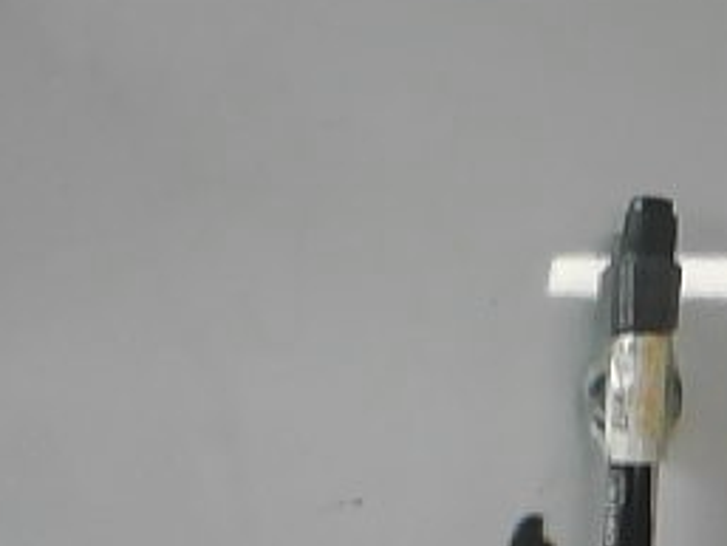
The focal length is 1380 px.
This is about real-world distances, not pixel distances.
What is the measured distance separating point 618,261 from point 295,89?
10.9 centimetres

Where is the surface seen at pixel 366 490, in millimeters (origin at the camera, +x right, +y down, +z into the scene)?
(1, 66, 419)

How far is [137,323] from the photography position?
42.3 cm

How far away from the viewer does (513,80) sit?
16.52 inches

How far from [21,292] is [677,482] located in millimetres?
205

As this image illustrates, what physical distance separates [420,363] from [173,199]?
0.088m

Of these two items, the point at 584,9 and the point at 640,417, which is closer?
the point at 640,417

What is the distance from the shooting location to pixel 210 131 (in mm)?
423

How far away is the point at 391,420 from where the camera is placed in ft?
1.374

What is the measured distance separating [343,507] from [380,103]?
0.122 meters

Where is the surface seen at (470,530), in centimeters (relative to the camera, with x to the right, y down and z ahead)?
(3.2, 7.8, 41.7)

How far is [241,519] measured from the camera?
421 millimetres

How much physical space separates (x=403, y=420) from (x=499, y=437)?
0.030 metres

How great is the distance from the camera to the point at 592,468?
0.413 m

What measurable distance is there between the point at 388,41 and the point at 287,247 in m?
0.069

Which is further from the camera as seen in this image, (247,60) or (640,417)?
(247,60)

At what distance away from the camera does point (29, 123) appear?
42.6 centimetres

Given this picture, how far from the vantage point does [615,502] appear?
386 mm

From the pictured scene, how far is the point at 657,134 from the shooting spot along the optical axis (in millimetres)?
417

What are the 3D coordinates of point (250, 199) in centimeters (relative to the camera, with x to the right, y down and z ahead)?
(-3.3, -2.2, 42.3)
